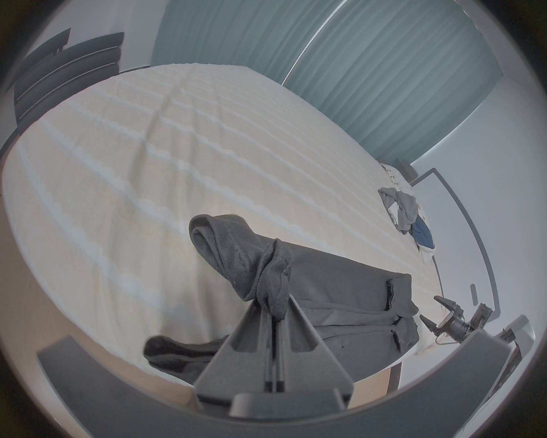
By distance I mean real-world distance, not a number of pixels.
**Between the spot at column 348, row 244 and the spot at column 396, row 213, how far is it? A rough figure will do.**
approx. 45 centimeters

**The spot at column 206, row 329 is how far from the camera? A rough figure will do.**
approx. 11 centimeters

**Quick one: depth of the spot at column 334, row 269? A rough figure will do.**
approx. 21 centimeters

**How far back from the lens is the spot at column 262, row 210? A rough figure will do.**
approx. 21 centimeters

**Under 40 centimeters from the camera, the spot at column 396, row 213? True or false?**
false

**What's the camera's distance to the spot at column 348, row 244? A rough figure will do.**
approx. 27 centimeters

